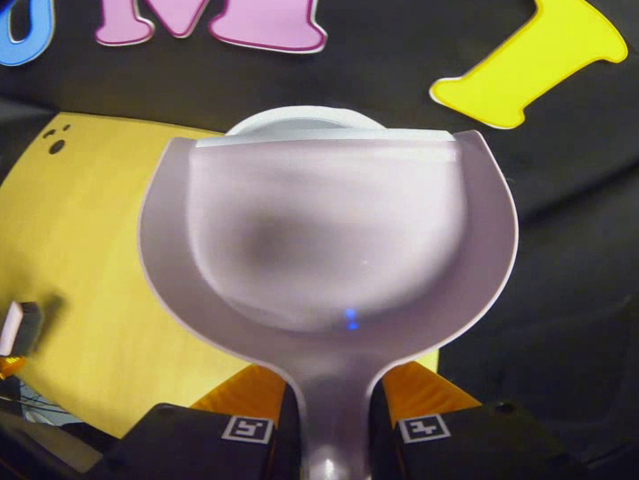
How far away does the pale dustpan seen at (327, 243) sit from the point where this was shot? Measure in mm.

166

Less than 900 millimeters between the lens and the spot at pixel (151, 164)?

Yep

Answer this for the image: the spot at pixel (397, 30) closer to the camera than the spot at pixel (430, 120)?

Yep

